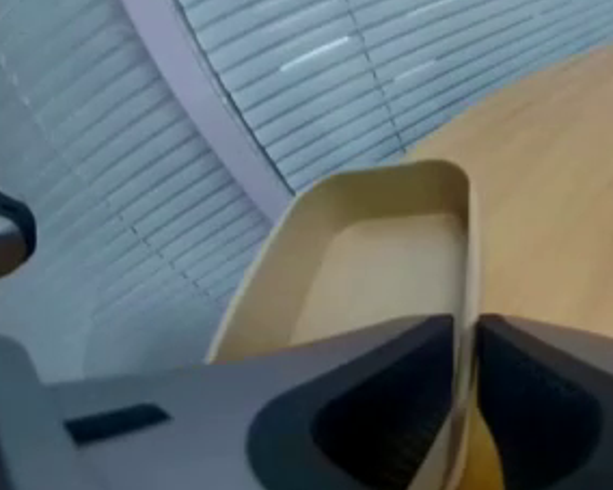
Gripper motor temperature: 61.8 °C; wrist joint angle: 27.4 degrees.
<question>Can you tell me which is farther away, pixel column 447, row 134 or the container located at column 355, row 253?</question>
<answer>Pixel column 447, row 134</answer>
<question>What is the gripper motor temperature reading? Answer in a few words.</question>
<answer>61.8 °C</answer>
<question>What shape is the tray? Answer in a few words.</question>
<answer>Rectangular with rounded corners</answer>
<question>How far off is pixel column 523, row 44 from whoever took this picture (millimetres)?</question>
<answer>About 337 mm</answer>
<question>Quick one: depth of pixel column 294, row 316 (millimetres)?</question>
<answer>About 187 mm</answer>
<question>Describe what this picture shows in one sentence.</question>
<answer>A robot gripper is holding the edge of an empty beige tray, with a wooden surface and window blinds in the background.</answer>
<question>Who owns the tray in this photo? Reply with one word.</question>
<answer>Unknown</answer>
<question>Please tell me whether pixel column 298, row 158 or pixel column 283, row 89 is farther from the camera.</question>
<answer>Pixel column 298, row 158</answer>
